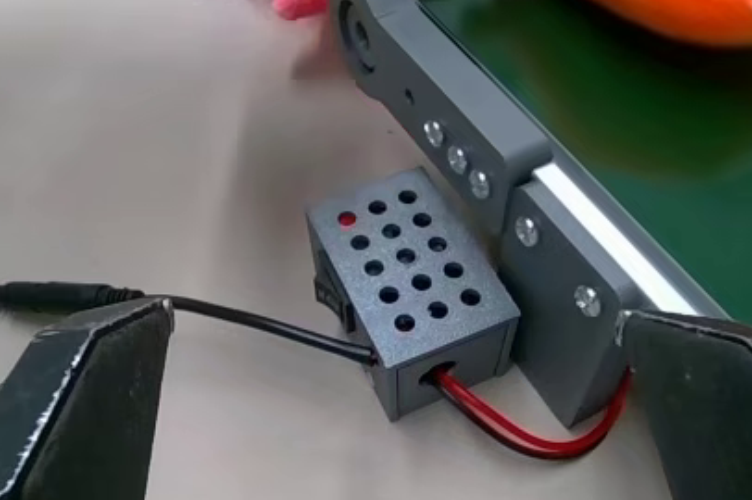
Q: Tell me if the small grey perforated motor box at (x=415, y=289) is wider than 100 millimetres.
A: No
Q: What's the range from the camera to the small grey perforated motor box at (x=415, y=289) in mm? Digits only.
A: 195
